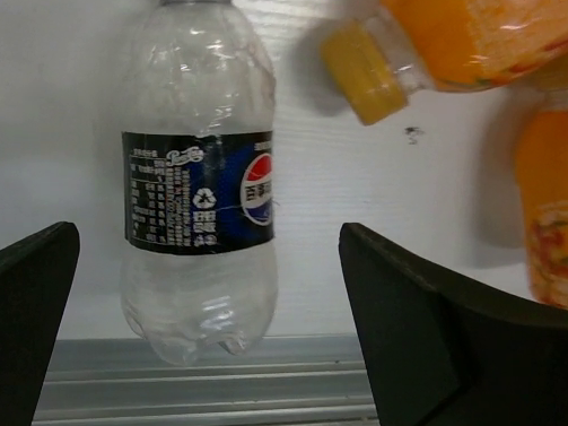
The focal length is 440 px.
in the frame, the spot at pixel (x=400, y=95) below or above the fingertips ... Above.
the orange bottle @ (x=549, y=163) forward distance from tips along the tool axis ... 40 millimeters.
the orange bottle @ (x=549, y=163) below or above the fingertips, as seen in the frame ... Above.
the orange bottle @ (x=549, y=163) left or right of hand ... Right.
